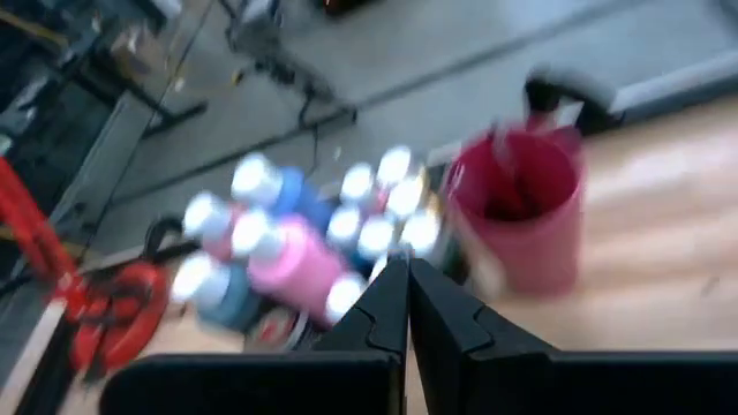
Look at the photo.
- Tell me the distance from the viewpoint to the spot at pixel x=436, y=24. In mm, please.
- Close to 2061 mm.
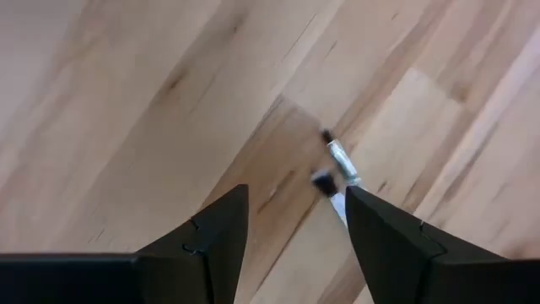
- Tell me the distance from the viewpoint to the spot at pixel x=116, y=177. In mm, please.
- Close to 115 mm.
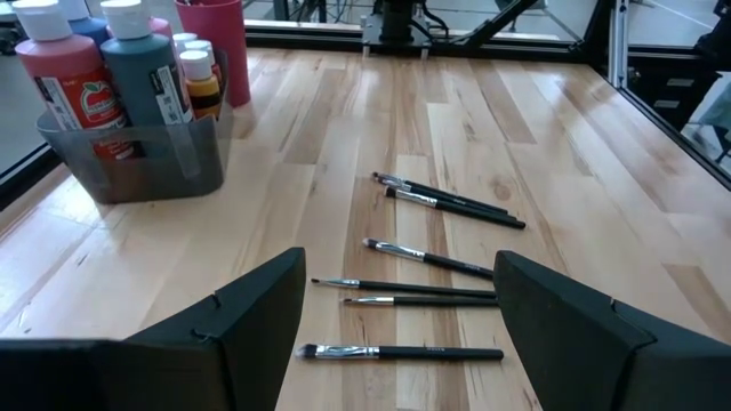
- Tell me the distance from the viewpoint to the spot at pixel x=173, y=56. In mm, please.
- Close to 301 mm.
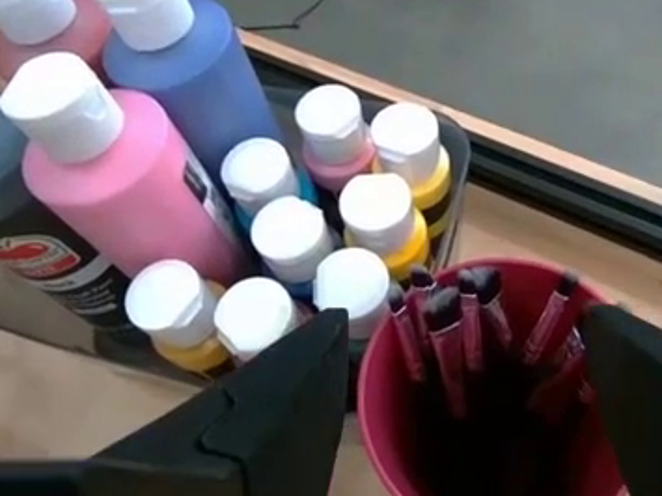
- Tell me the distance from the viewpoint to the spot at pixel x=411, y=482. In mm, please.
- Close to 177 mm.
